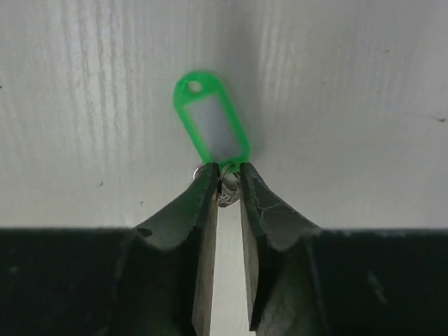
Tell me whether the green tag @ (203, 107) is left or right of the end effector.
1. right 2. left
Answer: 2
